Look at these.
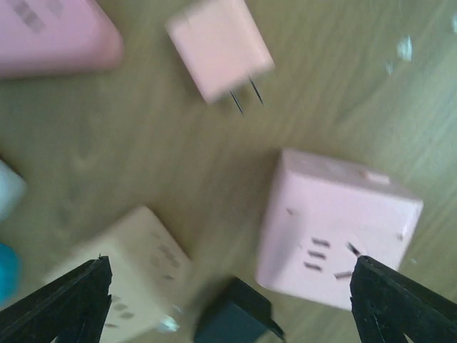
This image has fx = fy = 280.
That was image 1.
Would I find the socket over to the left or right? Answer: right
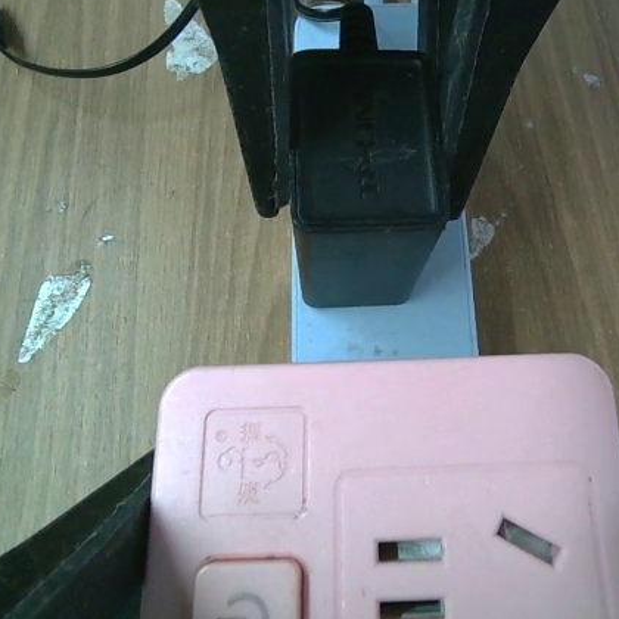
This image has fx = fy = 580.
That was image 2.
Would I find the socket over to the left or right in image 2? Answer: right
